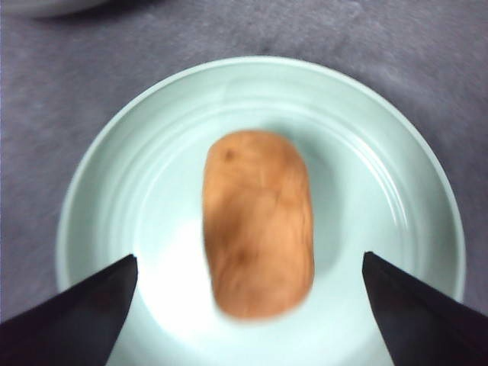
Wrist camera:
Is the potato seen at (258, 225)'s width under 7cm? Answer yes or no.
yes
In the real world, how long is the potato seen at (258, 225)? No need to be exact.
Best guess, 8cm.
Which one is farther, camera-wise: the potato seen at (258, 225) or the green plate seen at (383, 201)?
The more distant is the green plate.
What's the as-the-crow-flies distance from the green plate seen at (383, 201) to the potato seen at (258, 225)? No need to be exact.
Roughly 8cm.
